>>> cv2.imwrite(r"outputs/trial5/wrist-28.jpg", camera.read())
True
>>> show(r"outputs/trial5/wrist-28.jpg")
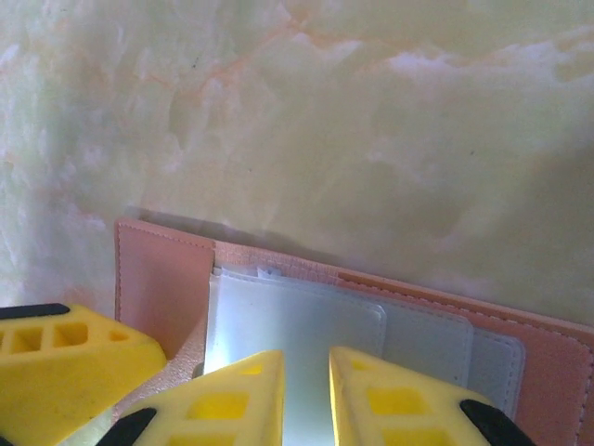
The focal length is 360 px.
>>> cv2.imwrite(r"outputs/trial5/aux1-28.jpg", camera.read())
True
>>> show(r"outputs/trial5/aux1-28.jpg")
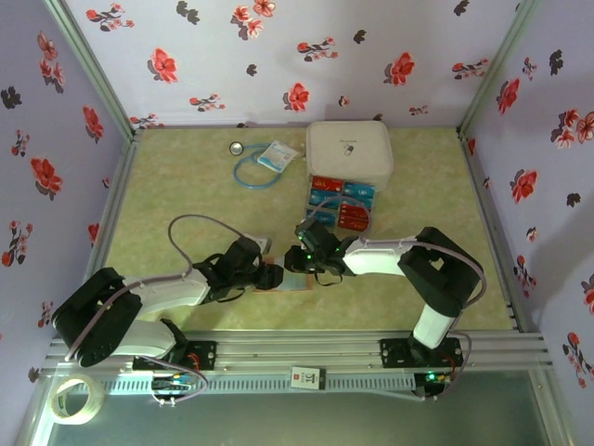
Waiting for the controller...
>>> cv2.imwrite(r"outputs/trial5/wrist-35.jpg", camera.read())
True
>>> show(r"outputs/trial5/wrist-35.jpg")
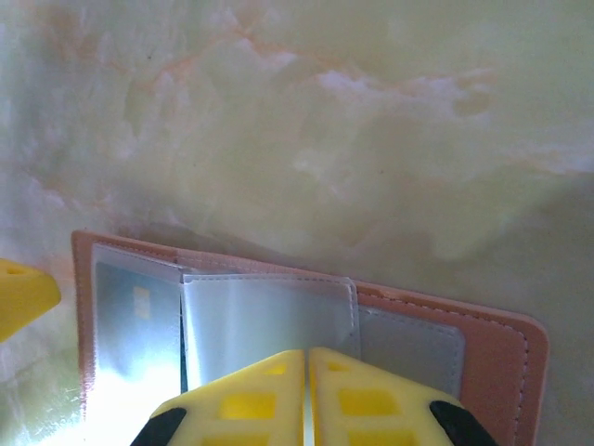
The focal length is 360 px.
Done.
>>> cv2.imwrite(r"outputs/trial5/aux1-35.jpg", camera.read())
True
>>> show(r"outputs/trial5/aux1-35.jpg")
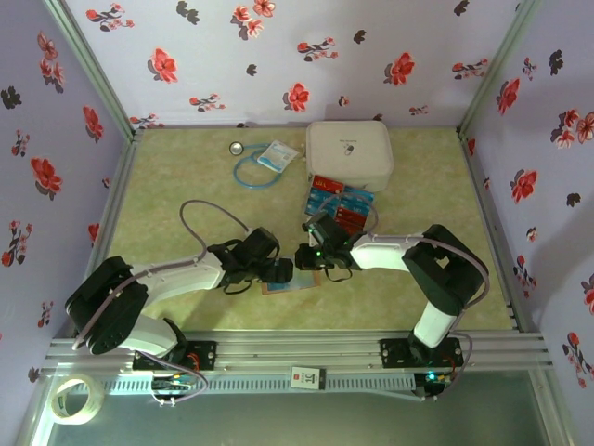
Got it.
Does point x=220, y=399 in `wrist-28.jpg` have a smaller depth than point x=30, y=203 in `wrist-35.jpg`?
Yes
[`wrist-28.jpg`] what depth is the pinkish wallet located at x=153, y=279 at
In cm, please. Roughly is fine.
14
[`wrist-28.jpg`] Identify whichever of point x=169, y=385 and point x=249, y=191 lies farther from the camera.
point x=169, y=385
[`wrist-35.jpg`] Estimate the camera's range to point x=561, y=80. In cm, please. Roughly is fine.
7
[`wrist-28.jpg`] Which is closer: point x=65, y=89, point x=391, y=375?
point x=391, y=375
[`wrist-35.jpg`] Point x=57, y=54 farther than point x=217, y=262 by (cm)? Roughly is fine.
5
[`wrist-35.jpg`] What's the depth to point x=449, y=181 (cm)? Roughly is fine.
8
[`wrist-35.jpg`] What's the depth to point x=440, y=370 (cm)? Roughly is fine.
8
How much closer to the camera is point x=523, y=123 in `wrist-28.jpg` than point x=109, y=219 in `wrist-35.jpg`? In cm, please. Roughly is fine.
7
